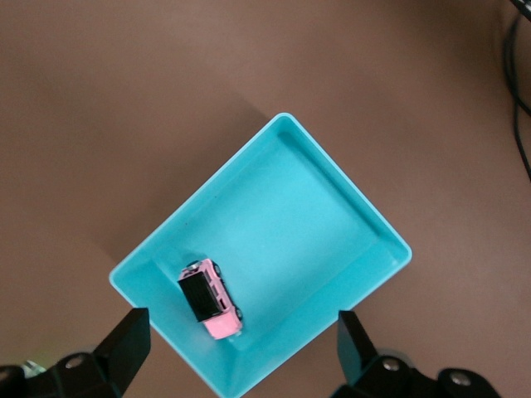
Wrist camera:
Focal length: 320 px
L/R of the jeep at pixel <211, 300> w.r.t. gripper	Left.
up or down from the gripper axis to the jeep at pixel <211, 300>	Down.
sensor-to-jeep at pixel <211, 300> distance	44.6 cm.
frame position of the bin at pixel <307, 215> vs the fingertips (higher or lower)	Higher.
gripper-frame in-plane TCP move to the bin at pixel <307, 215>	7.2 cm right / 0.0 cm up.
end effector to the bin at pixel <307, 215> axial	31.3 cm.
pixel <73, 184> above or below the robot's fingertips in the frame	Above.
